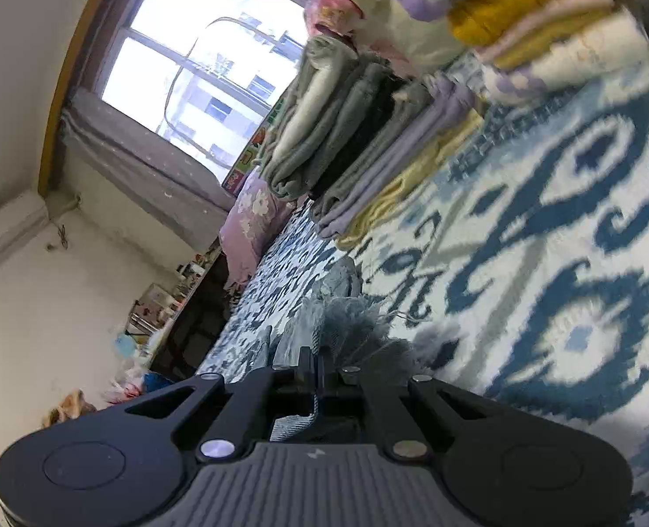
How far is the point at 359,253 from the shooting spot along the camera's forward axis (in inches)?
16.60

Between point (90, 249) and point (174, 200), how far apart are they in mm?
869

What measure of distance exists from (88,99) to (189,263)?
1.444 metres

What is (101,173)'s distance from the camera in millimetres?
1794

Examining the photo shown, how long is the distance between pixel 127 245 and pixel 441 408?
8.780 feet

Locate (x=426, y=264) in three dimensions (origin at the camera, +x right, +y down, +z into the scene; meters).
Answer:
(0.086, 0.001, 0.266)

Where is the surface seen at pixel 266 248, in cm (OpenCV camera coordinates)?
(-25.5, -6.8, 143.0)

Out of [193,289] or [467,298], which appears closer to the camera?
[467,298]

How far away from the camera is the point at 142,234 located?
7.094 feet

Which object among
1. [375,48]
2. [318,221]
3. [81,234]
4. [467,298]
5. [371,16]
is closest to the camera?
[467,298]

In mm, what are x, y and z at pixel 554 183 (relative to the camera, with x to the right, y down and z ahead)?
(154, -55, 174)

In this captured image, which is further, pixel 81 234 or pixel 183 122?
pixel 81 234

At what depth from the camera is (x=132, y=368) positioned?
147.4cm

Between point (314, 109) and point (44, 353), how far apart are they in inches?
82.40

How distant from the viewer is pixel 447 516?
36 millimetres

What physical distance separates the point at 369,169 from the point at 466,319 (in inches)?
10.49

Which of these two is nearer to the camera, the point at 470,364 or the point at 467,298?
the point at 470,364

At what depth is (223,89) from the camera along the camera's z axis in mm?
1627

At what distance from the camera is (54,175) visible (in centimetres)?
190.0

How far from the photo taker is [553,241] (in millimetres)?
153

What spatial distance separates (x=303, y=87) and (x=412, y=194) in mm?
199

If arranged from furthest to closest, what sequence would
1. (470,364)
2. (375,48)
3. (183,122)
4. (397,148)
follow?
(183,122) → (375,48) → (397,148) → (470,364)

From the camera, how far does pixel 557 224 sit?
6.17 inches
